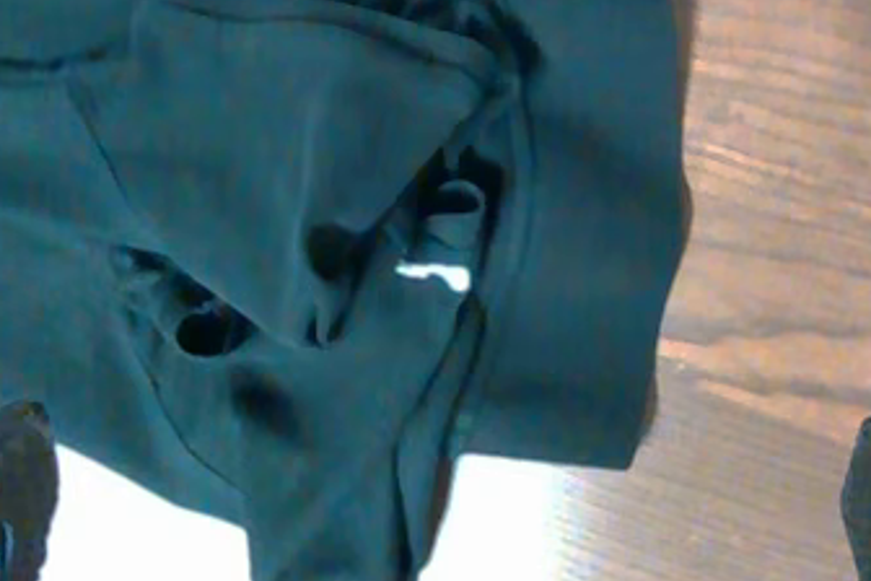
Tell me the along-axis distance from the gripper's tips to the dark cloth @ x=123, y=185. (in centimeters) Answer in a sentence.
For the fingertips to be even with the dark cloth, the arm must advance 21.9cm.
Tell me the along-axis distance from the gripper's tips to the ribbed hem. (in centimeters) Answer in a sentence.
For the fingertips to be even with the ribbed hem, the arm must advance 20.6cm.
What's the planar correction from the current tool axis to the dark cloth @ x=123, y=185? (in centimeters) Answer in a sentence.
The in-plane displacement from the gripper axis to the dark cloth @ x=123, y=185 amounts to 12.8cm to the left and 6.7cm down.
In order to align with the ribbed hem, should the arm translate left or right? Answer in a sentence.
To line up with the ribbed hem, the gripper must shift right.
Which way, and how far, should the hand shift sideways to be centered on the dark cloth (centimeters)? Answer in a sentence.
Centering the tool tip on the dark cloth calls for a sideways translation of 12.8cm to the left.
